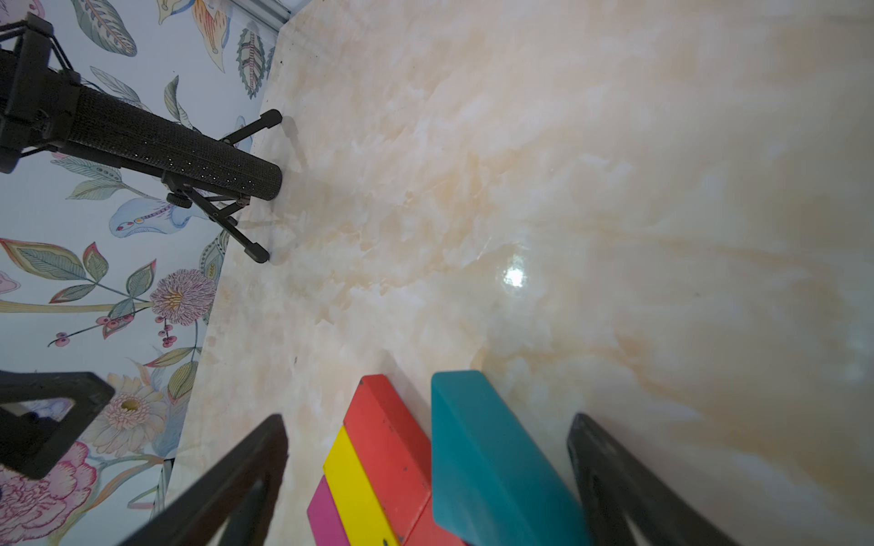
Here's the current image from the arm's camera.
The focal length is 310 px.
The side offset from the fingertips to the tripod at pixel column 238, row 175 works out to 18.8 centimeters left.
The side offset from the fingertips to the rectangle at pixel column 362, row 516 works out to 3.0 centimeters left.
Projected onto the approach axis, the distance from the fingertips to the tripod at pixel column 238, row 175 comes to 23.9 centimeters.
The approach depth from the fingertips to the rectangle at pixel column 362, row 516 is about 1.3 centimeters.
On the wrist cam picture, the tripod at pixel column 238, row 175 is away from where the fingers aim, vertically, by 2.5 centimeters up.
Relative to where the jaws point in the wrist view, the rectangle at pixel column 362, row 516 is 7.1 centimeters down.
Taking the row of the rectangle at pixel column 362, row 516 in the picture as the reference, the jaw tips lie above it.
